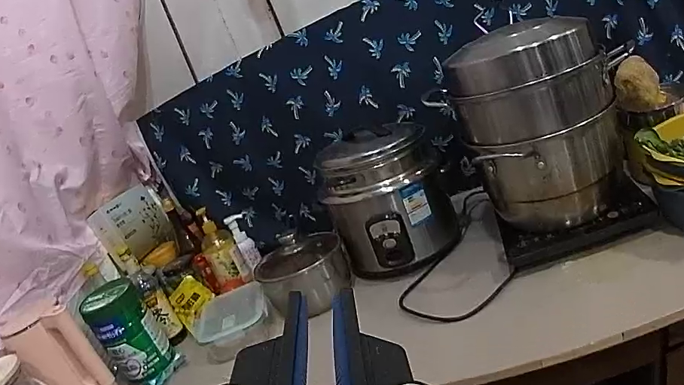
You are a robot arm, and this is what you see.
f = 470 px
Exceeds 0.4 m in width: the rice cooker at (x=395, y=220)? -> No.
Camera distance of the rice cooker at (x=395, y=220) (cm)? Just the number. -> 84.0
